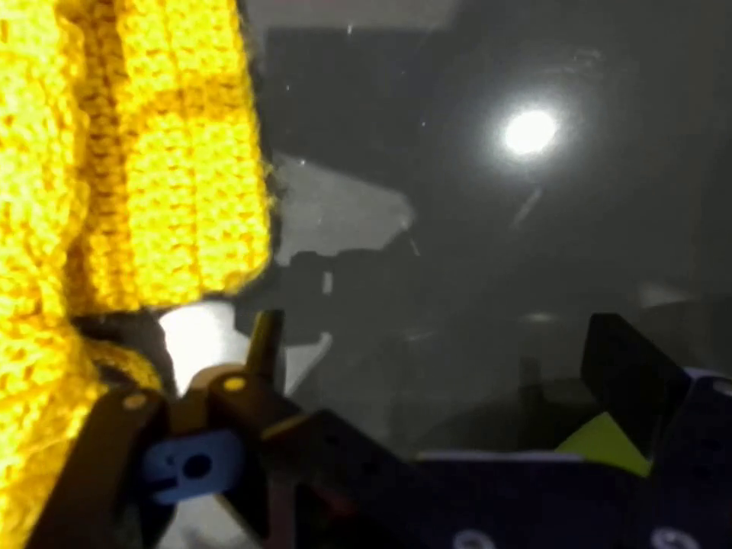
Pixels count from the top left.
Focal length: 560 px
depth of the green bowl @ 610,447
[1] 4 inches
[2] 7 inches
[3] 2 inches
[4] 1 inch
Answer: [2] 7 inches
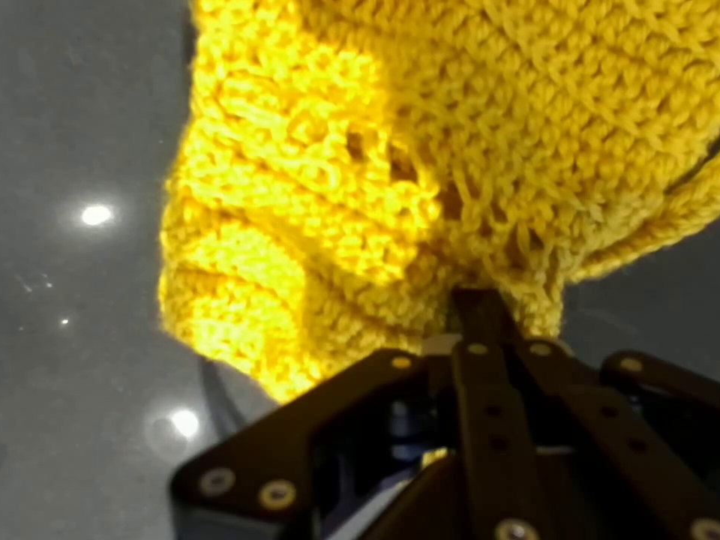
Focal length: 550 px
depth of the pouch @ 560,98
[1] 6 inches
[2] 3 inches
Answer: [1] 6 inches
